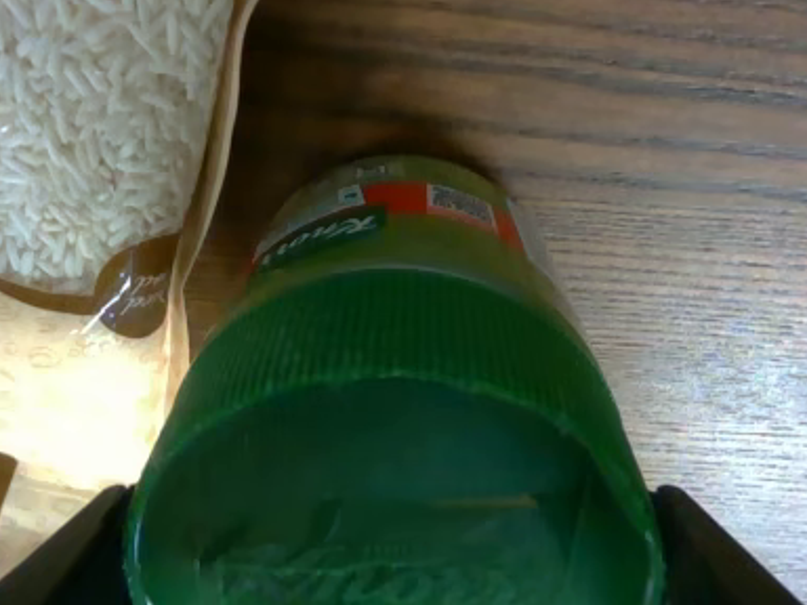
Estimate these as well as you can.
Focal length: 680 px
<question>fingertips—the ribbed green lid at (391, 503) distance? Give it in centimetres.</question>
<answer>1.7 cm</answer>
